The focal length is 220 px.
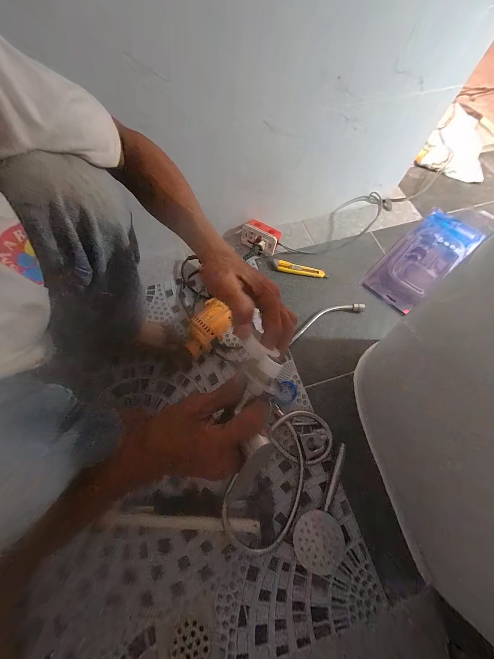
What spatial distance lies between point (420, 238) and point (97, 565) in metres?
1.089

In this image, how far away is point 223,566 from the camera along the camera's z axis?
1.321ft

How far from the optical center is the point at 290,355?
1.803 ft

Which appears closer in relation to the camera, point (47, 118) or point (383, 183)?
point (47, 118)

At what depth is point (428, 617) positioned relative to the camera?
0.367 metres

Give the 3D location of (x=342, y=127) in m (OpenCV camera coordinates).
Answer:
(0.216, -0.457, 0.493)

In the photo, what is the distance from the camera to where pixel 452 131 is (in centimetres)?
85.1

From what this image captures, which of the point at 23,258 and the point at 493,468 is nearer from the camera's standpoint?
the point at 23,258

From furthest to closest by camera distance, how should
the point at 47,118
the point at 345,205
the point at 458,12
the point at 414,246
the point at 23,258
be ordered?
the point at 345,205, the point at 414,246, the point at 458,12, the point at 23,258, the point at 47,118

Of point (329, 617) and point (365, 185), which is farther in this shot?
point (365, 185)

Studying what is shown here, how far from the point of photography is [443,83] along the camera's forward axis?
18.48 inches

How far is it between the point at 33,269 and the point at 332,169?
0.681 meters

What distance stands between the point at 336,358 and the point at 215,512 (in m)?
0.419

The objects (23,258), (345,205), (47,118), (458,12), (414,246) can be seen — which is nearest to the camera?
(47,118)

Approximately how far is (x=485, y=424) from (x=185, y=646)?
648mm

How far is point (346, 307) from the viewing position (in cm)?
58.5

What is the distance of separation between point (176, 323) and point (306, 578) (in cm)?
58.3

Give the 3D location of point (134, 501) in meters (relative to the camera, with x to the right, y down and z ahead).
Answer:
(-0.224, 0.340, 0.431)

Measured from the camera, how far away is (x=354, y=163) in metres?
0.592

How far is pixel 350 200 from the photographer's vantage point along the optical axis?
2.282 ft

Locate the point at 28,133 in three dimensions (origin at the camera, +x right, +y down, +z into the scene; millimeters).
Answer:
(-178, -159, 177)

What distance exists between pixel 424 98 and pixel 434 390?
0.646m

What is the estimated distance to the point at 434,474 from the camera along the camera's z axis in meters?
0.418
